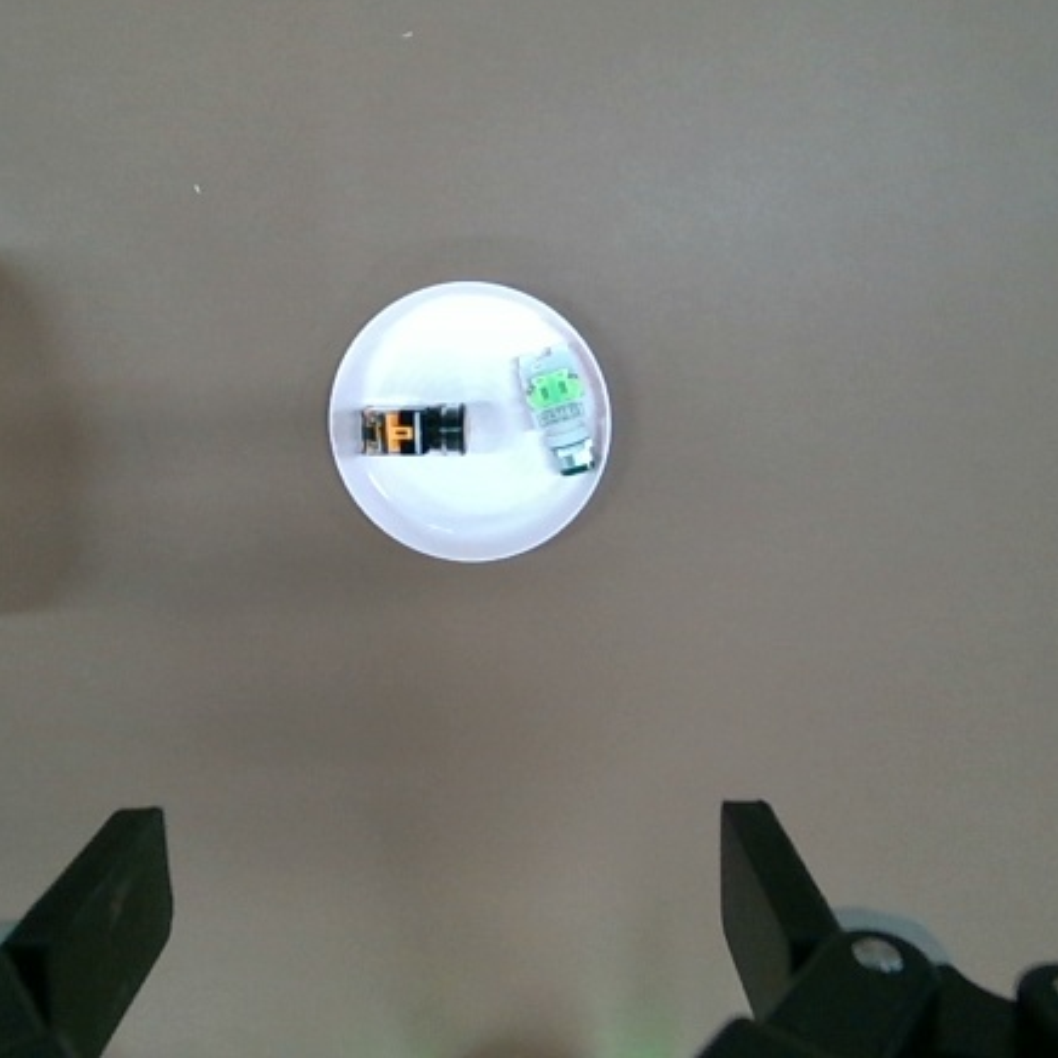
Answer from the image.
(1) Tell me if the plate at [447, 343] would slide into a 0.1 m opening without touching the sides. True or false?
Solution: False.
